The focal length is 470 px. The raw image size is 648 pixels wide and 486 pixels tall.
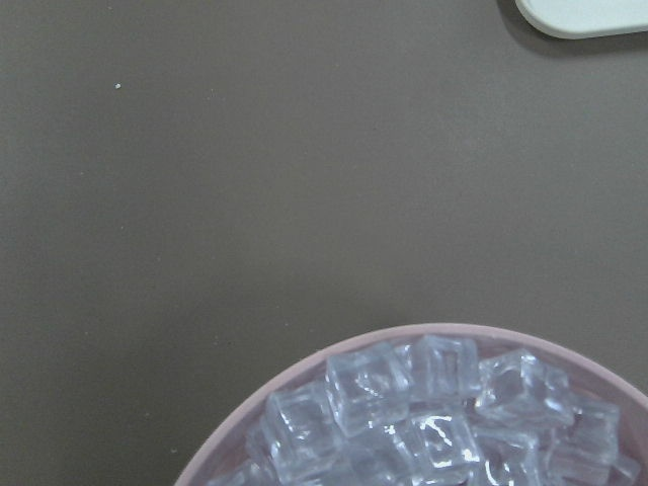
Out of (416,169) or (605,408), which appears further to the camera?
(416,169)

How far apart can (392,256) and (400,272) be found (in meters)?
0.010

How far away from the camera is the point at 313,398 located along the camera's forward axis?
0.504ft

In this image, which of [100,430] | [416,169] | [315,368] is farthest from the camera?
[416,169]

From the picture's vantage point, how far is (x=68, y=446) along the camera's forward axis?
0.767ft

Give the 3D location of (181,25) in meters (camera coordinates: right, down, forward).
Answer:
(-0.093, -0.143, 0.305)

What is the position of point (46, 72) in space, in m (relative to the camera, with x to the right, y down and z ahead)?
(-0.173, -0.108, 0.292)

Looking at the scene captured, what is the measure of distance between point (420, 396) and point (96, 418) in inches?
6.75

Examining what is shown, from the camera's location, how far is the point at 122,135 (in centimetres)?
28.2

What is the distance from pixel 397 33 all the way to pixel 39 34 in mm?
230

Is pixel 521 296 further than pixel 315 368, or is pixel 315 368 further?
pixel 521 296

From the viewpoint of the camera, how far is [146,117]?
28.6cm

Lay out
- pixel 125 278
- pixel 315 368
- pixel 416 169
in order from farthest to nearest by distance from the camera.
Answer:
pixel 416 169 > pixel 125 278 > pixel 315 368

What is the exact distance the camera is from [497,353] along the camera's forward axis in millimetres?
163

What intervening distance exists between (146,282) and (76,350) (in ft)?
0.161

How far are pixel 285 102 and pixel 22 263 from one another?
0.176m

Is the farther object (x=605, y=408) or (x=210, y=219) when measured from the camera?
(x=210, y=219)

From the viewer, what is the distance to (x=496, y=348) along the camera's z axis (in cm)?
16.2

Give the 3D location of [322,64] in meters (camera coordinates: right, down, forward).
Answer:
(-0.001, -0.116, 0.301)

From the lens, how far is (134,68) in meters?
0.295

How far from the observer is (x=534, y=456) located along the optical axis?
162mm

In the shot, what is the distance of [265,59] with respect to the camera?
0.985 ft

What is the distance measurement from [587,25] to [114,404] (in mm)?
368
